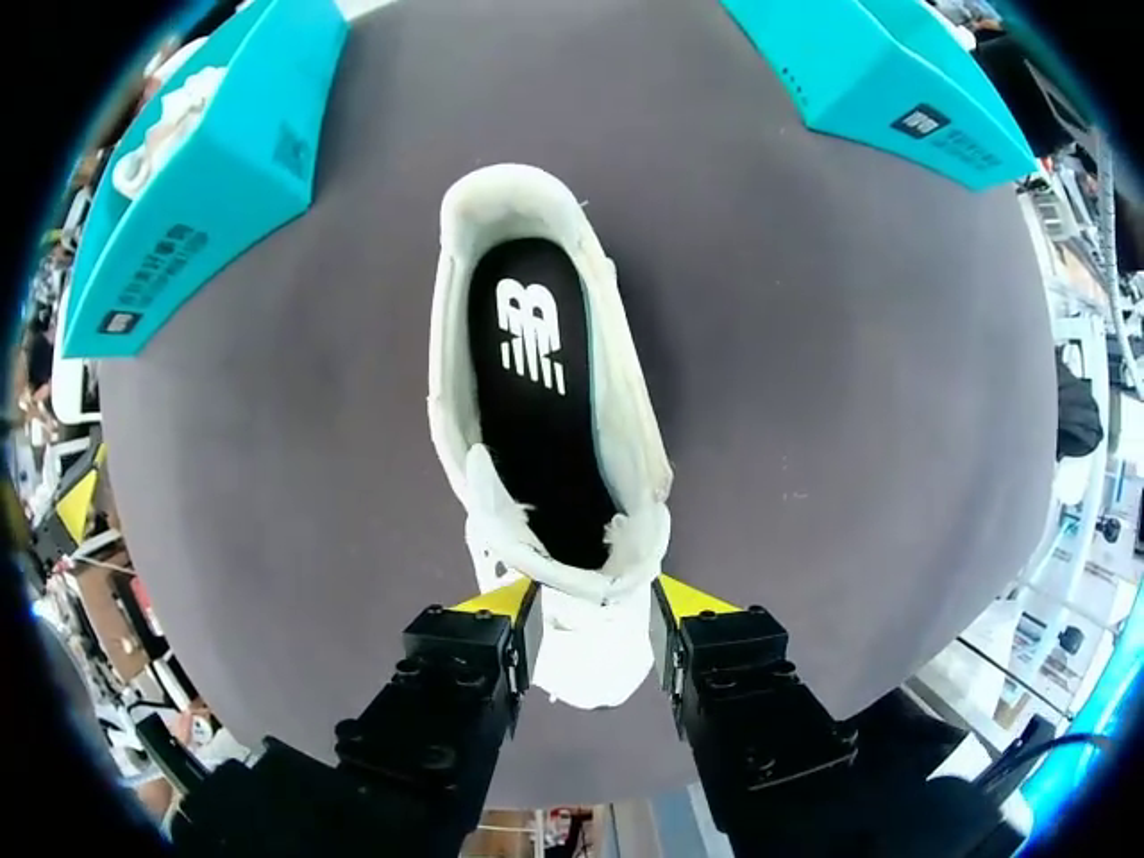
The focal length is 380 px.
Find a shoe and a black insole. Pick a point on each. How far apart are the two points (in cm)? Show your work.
Shoe: at (542, 419), depth ≈ 18.2 cm
Black insole: at (526, 294), depth ≈ 16.9 cm
Difference in the image plane ≈ 6.0 cm
Depth difference = 18.2 − 16.9 = 1.3 cm
Total distance = √(difference in the image plane² + depth difference²) = √(6.0² + 1.3²) = 6.1 cm
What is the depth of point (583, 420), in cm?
18.2
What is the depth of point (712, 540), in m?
0.241
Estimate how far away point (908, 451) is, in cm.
24.8
